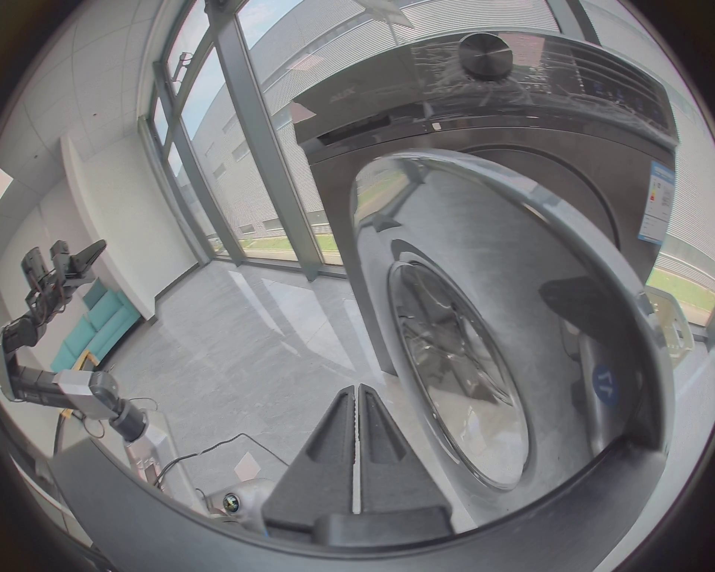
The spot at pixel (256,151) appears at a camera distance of 89.7 cm.
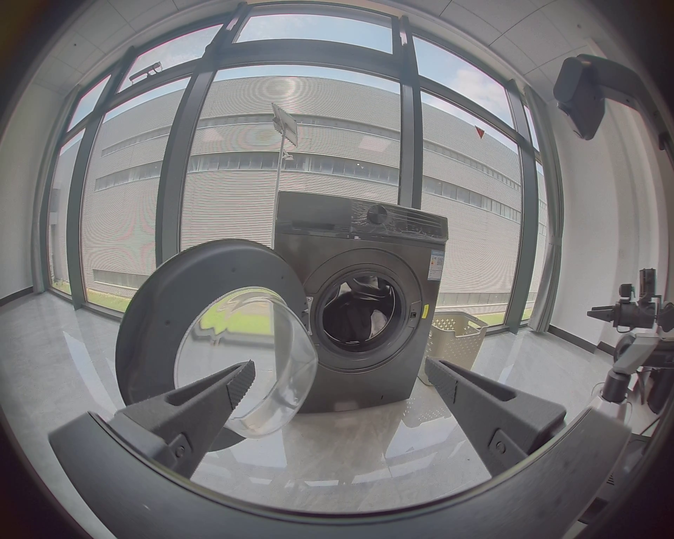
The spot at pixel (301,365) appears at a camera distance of 39.9 cm.
